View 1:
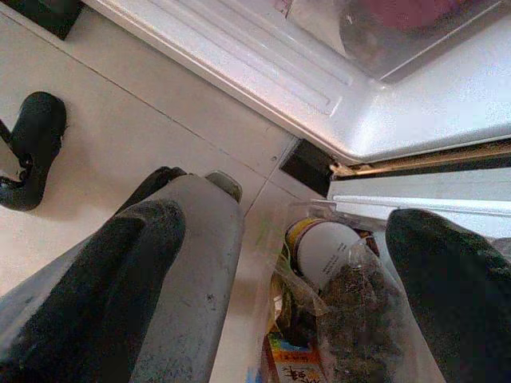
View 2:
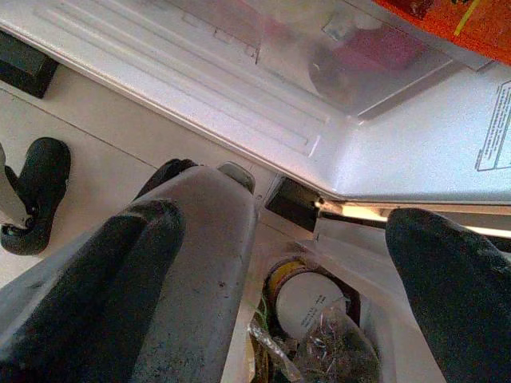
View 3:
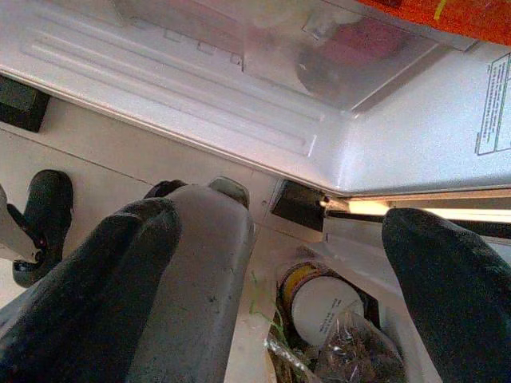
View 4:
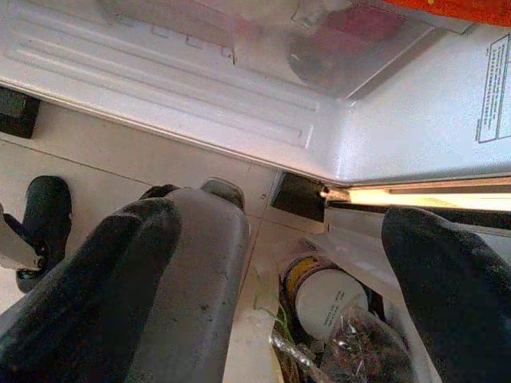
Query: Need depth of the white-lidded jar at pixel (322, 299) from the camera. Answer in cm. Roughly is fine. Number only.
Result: 48
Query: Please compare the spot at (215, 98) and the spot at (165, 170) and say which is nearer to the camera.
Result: spot at (215, 98)
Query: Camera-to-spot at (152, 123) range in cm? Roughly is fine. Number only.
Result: 47
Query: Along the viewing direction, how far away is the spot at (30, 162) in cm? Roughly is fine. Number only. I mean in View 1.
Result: 52
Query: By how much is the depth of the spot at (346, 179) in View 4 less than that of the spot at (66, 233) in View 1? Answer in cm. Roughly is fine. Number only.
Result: 10
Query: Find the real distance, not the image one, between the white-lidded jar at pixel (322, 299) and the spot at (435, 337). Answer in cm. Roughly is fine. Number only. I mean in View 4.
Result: 42
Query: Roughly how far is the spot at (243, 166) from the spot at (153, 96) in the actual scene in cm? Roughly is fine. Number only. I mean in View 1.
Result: 20
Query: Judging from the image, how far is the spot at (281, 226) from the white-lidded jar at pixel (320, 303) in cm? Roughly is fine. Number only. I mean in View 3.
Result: 16
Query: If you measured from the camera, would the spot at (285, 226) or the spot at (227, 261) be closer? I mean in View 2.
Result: spot at (227, 261)
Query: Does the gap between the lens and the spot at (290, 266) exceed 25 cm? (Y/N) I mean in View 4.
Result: Y.
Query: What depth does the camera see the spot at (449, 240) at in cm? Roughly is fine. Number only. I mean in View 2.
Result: 8
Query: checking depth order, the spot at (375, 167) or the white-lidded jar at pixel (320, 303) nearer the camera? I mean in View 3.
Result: spot at (375, 167)
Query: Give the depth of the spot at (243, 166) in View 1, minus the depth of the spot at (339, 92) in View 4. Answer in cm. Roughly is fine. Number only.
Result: 14
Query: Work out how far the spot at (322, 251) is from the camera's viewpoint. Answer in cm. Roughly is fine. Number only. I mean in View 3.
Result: 48
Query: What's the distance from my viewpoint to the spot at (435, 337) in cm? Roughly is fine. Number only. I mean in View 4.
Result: 8
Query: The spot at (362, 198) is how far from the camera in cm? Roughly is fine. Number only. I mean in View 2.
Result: 42
